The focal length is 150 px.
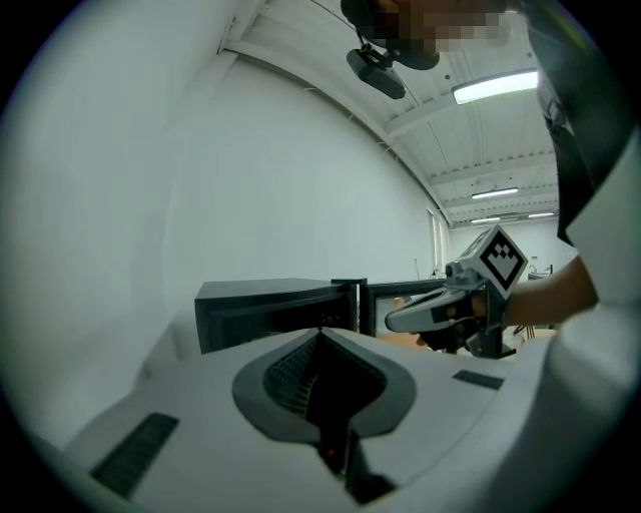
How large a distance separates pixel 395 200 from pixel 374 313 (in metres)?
1.80

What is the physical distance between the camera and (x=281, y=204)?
82.0 centimetres

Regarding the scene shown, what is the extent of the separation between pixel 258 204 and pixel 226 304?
25.37 inches

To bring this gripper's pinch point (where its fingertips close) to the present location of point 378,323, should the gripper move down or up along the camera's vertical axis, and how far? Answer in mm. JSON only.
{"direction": "down", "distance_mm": 132}

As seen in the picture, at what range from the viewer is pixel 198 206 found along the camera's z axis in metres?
0.55

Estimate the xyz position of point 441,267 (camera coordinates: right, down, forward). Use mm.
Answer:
(2848, 267, 3044)

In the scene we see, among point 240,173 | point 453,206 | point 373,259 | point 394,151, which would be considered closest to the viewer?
point 240,173

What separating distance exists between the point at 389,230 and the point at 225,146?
1.59m

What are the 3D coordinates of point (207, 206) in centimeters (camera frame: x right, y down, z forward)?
(-51.5, -22.2, 57.3)

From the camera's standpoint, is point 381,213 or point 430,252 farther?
point 430,252

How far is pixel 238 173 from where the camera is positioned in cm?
66.8

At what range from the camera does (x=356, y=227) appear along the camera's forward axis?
121.0 cm

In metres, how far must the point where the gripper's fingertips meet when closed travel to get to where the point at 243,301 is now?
0.19

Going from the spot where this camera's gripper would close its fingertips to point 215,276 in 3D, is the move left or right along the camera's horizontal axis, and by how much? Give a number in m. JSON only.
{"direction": "left", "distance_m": 0.473}

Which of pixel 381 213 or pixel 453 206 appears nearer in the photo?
pixel 381 213

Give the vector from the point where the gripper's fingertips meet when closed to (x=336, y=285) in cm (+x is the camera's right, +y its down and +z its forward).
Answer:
(3.0, 2.2, 27.4)

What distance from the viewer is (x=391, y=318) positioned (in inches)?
7.05

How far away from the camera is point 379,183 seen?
1534 mm

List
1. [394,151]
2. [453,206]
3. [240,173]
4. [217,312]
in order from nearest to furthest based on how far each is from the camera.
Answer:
1. [217,312]
2. [240,173]
3. [394,151]
4. [453,206]

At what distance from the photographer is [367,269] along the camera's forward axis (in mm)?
1258

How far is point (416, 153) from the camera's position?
1.94m

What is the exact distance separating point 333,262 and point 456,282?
0.86 meters

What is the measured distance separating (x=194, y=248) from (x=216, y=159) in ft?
1.50

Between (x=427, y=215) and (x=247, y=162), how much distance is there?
3223 mm

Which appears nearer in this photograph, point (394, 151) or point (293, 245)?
point (293, 245)

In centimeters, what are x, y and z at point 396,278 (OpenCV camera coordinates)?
(84.2, 25.2, 159.4)

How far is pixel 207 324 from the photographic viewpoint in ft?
0.64
